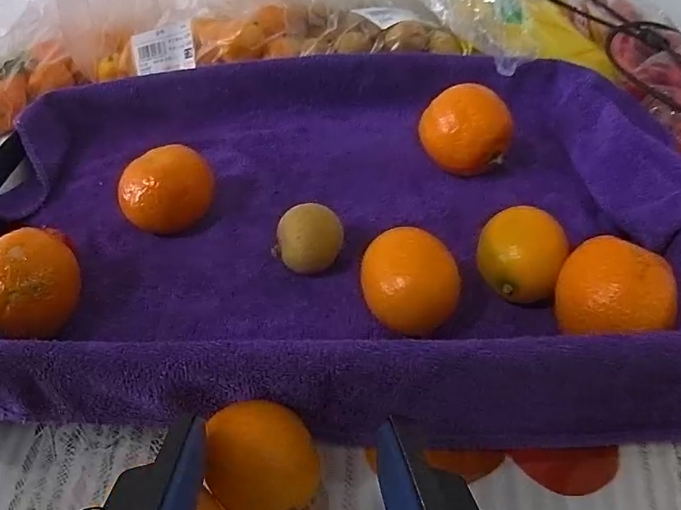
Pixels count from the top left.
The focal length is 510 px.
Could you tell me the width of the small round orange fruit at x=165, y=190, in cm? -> Approximately 4.1 cm
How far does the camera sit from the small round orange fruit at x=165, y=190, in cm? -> Approximately 19.9 cm
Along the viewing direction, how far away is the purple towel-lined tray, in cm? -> Approximately 18.0 cm
